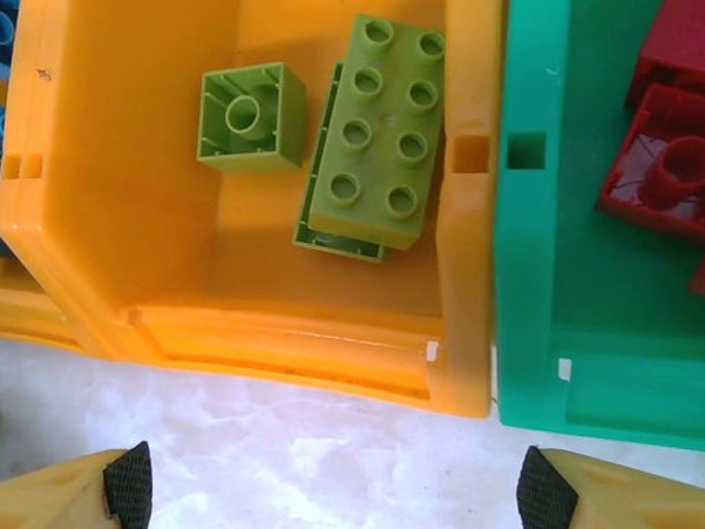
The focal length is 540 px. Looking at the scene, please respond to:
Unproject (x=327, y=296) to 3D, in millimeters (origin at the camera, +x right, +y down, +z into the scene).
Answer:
(-9, 11, 189)

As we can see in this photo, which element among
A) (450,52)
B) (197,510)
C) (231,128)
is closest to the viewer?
(450,52)

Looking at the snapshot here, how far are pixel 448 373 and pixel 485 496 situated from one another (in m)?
0.062

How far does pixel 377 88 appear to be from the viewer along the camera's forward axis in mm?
152

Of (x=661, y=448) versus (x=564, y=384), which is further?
(x=661, y=448)

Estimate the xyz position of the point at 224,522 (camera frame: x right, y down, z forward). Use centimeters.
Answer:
(-4.8, 9.7, 19.8)

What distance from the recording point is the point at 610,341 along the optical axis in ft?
0.433

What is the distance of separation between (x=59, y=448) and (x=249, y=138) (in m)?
0.161

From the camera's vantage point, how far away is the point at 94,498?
0.239 feet

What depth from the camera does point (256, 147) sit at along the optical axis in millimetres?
189

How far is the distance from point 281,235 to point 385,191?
0.059 meters

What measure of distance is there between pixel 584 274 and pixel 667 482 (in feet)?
0.306

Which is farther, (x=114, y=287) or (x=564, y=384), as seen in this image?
(x=114, y=287)

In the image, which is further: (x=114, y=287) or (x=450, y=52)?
(x=114, y=287)

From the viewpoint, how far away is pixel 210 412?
0.205 m

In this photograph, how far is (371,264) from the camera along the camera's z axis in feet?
0.607

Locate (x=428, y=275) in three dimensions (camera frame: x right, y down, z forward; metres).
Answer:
(0.025, 0.004, 0.178)

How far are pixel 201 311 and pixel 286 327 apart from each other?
2.9cm

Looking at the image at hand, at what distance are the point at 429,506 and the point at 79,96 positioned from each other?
0.162 metres

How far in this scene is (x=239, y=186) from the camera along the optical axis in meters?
0.205

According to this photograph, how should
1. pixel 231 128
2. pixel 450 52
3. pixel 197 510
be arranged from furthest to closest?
1. pixel 197 510
2. pixel 231 128
3. pixel 450 52

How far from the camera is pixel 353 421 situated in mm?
186

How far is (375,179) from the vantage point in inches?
5.95
